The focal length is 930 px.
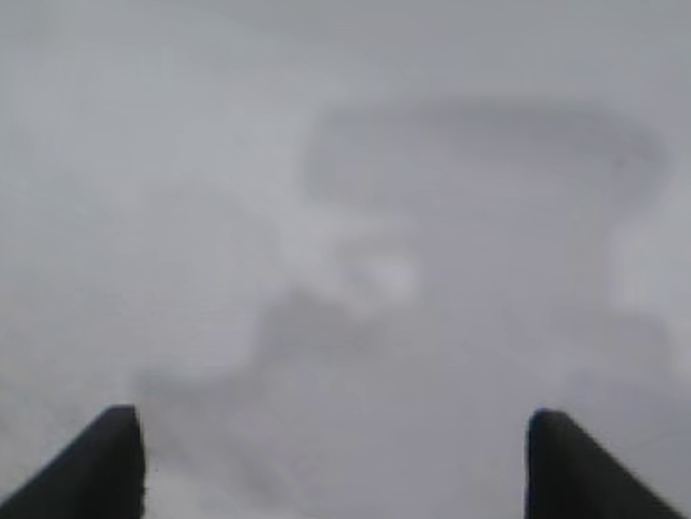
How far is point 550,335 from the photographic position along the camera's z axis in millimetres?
232

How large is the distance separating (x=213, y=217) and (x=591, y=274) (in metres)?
0.098

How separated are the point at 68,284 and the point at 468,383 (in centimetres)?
10.9

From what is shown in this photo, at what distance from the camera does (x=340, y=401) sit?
0.235m

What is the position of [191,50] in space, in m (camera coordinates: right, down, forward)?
(-0.042, -0.057, 0.252)

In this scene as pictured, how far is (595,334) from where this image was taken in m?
0.231

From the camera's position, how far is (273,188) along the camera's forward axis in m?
0.245

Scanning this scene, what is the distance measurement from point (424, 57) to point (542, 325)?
0.075 meters

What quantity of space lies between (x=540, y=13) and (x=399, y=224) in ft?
0.215

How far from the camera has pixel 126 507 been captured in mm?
111

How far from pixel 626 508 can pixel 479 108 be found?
158mm

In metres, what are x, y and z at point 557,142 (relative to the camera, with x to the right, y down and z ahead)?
(0.054, -0.030, 0.236)

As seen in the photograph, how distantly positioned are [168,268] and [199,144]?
34 mm

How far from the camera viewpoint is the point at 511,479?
0.227 m

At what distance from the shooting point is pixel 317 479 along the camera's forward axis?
0.233 metres

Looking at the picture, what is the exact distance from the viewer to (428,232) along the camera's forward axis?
0.783 ft

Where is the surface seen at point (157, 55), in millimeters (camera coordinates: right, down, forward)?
(-51, -56, 253)

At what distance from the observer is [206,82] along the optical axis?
25.1 cm
